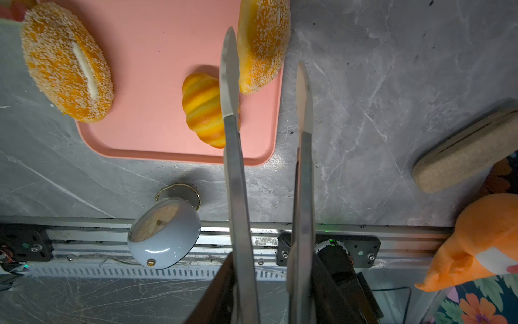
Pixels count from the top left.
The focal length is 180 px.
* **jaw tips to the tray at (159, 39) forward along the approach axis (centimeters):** 19.4
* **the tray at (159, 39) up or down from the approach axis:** up
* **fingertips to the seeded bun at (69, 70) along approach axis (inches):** 5.7
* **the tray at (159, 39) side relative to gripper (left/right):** left
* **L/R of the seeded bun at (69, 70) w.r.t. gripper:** left
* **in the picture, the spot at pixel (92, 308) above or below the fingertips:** below
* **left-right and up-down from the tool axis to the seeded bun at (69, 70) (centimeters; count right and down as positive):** (-20.4, -7.7)
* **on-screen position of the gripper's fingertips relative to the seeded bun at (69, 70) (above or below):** below
